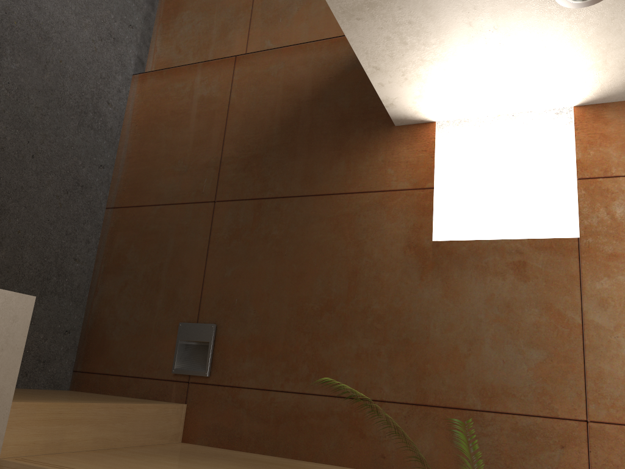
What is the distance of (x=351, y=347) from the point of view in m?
2.46

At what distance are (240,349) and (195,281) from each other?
1.55 feet

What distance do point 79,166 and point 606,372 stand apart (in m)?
2.85

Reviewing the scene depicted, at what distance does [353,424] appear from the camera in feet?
7.74

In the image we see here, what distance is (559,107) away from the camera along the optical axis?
2.40 meters

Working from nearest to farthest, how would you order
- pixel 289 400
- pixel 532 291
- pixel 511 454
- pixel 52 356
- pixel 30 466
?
pixel 30 466 → pixel 511 454 → pixel 532 291 → pixel 289 400 → pixel 52 356

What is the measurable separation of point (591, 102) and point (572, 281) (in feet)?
2.59

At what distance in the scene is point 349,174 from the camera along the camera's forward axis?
272 cm

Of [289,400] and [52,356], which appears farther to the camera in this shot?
[52,356]

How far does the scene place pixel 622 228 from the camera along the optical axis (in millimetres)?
2164

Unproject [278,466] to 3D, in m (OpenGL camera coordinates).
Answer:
(-0.14, -0.93, -2.18)

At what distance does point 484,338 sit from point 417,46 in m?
1.21

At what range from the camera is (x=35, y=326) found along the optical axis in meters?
2.84

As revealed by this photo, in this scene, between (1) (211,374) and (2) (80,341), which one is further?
(2) (80,341)

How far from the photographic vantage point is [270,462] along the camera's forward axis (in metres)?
2.26

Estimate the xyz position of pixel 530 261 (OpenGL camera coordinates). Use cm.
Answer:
(91, -11, -226)

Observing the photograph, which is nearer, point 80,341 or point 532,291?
point 532,291

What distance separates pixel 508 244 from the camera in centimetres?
232

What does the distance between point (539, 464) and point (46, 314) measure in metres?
2.48

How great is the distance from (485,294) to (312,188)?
1008 mm

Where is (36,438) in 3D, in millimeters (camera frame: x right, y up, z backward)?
(-977, -720, -1916)

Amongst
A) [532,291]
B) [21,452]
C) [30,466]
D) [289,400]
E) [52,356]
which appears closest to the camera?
[30,466]

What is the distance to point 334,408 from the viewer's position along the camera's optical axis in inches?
95.0
